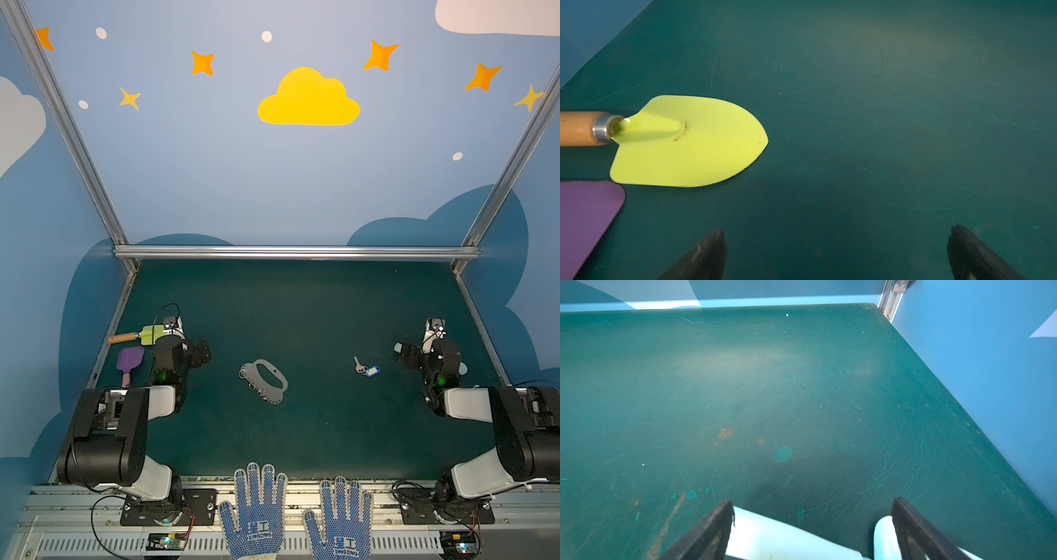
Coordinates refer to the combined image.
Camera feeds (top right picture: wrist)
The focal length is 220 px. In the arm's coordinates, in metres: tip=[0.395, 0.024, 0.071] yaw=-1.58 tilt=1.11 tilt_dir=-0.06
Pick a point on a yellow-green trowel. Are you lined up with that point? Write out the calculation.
Yellow-green trowel: pixel (685, 144)
Where the gripper would land, going straight down: (823, 259)
Gap right in the picture ≈ -0.108 m
Gap up in the picture ≈ 0.069 m
Picture right, in the arm's axes = (cos(yaw), sin(yaw)) = (cos(-1.58), sin(-1.58)) = (-0.009, -1.000)
Picture up, in the arm's axes = (-sin(yaw), cos(yaw)) = (1.000, -0.009)
Move = gap right * picture right + gap up * picture up = -0.108 * (-0.009, -1.000) + 0.069 * (1.000, -0.009) = (0.070, 0.107) m
New position = tip + move = (0.395, 0.024) + (0.070, 0.107) = (0.465, 0.131) m
Length of the move = sqrt(0.070^2 + 0.107^2) = 0.128 m
Lined up (within 0.02 m)? 0.128 >= 0.02, so no
